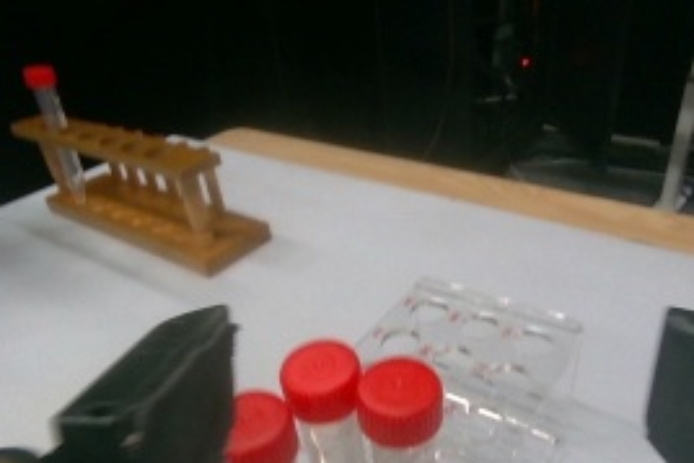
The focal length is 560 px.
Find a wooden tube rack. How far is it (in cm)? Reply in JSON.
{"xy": [154, 203], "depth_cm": 50.2}
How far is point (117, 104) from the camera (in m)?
1.22
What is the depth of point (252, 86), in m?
1.61
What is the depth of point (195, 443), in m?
0.08
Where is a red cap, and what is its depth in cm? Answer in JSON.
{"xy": [400, 386], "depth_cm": 13.3}
